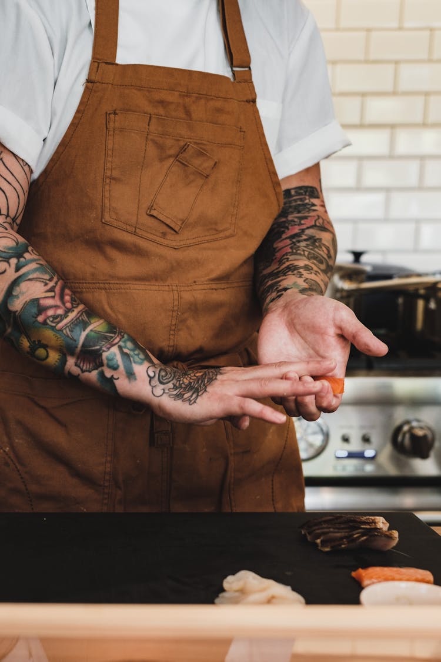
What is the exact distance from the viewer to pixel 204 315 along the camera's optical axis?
45.6 inches

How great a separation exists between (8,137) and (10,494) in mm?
549

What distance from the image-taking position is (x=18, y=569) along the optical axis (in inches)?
31.2

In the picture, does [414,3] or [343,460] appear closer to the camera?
[343,460]

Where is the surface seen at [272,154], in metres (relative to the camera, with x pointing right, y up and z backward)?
(0.10, 0.32, -1.27)

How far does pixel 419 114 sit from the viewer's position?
86.8 inches

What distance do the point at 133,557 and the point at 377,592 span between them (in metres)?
0.29

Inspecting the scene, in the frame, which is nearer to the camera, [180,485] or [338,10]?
[180,485]

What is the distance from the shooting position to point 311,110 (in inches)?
51.0

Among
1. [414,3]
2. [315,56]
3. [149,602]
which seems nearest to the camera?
[149,602]

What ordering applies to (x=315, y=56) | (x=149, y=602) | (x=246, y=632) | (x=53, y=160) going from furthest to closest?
1. (x=315, y=56)
2. (x=53, y=160)
3. (x=149, y=602)
4. (x=246, y=632)

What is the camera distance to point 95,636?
0.34 meters

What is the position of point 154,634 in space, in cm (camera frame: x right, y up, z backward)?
(-3, -15, -34)

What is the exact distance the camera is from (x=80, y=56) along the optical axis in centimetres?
109

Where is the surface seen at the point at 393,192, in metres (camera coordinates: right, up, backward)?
(0.56, 0.45, -2.25)

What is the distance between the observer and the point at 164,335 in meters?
1.12

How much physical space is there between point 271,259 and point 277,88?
0.99ft

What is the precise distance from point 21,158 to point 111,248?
0.19 meters

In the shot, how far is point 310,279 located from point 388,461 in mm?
695

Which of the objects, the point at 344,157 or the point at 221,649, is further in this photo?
the point at 344,157

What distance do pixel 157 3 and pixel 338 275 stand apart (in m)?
0.96

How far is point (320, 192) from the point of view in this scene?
136 centimetres

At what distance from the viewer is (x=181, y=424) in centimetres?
116
